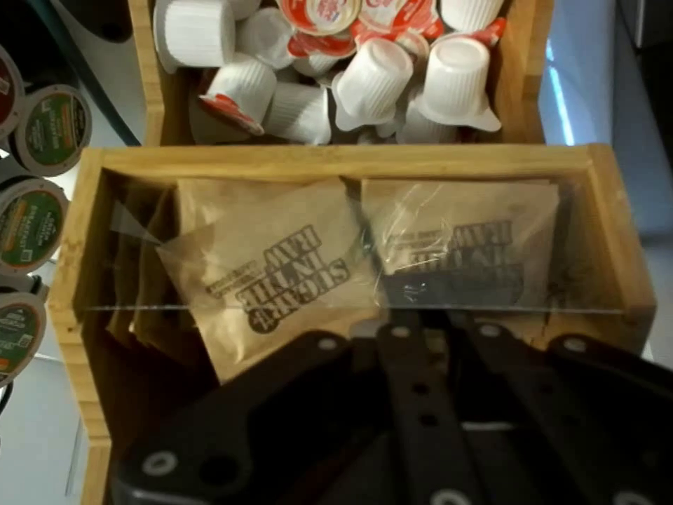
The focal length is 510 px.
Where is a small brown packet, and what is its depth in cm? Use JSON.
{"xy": [271, 274], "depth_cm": 16.4}
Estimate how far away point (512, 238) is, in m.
0.161
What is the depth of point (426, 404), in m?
0.092
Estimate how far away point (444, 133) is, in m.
0.255
